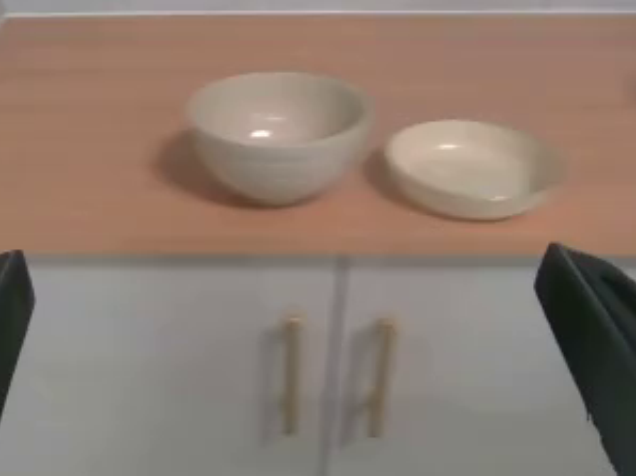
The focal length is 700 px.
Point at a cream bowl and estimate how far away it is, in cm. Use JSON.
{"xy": [278, 122], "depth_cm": 60.8}
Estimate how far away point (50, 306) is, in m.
0.573
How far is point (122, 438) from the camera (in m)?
0.688
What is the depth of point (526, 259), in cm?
53.8
